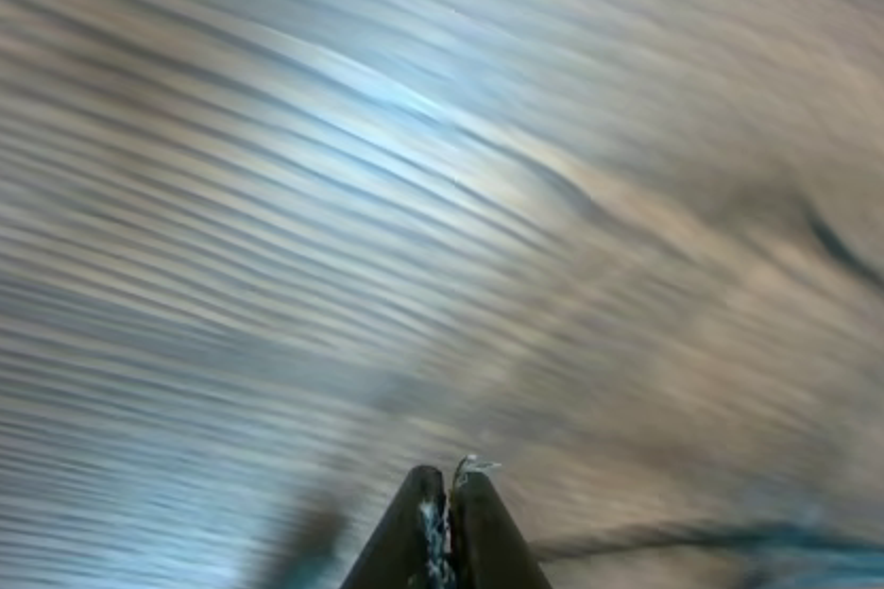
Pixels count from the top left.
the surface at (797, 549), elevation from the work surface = 0.000 meters
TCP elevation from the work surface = 0.092 meters
